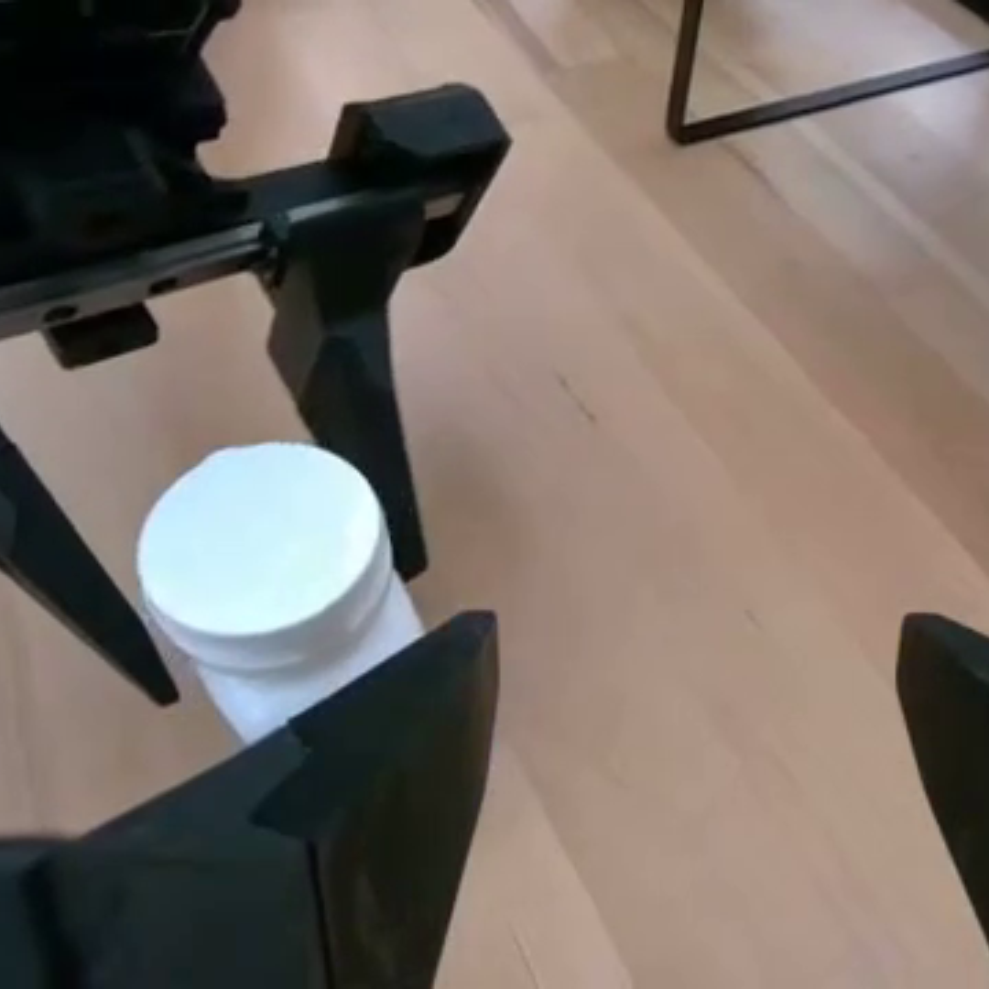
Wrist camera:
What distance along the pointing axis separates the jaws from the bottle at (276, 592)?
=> 32 mm
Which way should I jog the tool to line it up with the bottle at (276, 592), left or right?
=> Left
